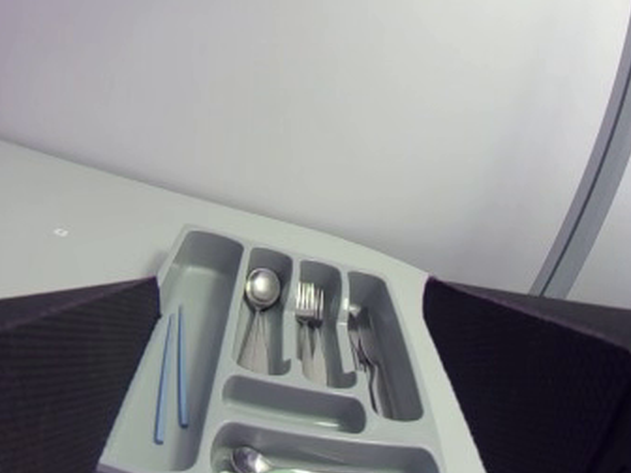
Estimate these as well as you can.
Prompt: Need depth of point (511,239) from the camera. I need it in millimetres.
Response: 899 millimetres

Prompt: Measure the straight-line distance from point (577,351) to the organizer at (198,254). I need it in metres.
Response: 0.531 metres

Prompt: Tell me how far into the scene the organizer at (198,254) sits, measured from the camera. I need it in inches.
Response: 21.5 inches

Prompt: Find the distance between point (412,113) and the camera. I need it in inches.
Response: 30.1 inches

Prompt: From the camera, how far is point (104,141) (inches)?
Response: 29.0 inches

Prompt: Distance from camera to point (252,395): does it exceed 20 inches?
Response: no

